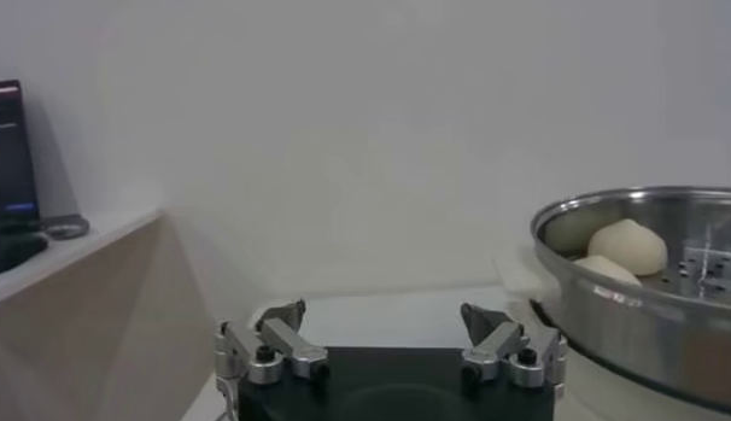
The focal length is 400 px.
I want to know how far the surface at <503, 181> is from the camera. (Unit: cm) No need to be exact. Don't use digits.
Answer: sixty-nine centimetres
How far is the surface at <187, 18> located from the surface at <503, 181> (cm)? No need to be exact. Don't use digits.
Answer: sixty centimetres
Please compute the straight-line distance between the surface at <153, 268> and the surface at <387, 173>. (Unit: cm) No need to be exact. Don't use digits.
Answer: fifty-one centimetres
